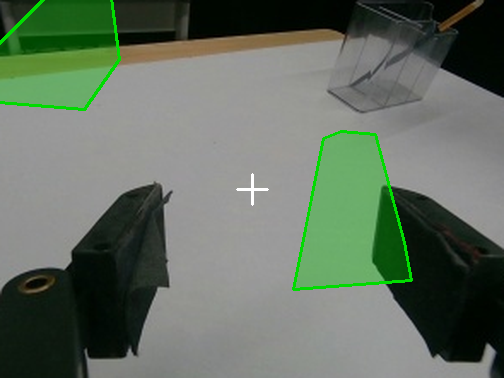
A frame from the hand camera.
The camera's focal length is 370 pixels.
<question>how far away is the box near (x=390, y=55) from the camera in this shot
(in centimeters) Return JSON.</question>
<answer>{"result_cm": 38.8}</answer>
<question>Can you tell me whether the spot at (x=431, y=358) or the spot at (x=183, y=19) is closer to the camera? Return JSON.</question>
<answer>{"result": "spot at (x=431, y=358)"}</answer>
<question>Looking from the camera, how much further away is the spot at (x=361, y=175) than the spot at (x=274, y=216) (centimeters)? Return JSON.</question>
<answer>{"result_cm": 6.3}</answer>
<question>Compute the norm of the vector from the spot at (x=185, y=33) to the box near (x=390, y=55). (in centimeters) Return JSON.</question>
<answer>{"result_cm": 153.7}</answer>
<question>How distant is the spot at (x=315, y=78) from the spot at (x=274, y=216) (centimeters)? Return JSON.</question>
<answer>{"result_cm": 27.6}</answer>
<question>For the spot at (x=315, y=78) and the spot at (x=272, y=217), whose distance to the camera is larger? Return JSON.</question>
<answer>{"result": "spot at (x=315, y=78)"}</answer>
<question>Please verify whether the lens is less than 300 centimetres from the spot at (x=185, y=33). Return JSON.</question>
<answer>{"result": true}</answer>
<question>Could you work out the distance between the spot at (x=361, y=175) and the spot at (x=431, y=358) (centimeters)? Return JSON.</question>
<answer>{"result_cm": 16.4}</answer>
